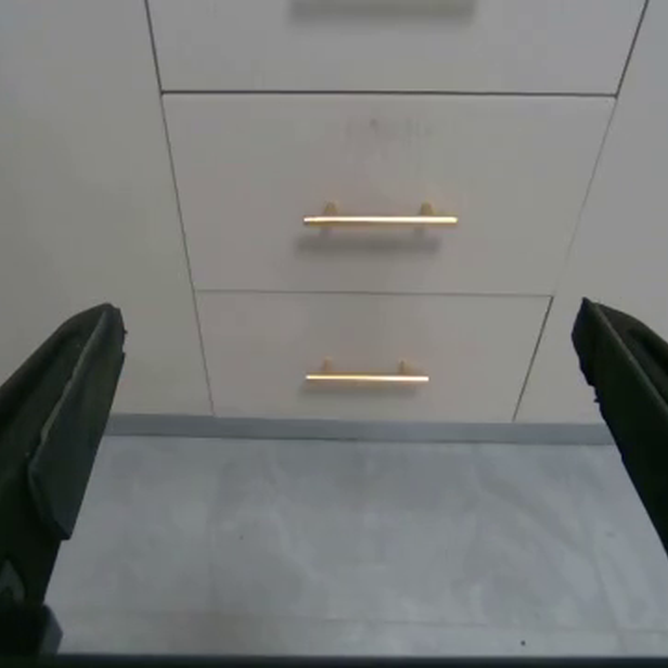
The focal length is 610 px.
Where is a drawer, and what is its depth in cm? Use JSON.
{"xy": [279, 154], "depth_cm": 61.3}
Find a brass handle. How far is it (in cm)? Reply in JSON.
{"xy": [427, 219], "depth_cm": 64.6}
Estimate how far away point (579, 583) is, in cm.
73.4
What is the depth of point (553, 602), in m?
0.719
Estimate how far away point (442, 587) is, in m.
0.733
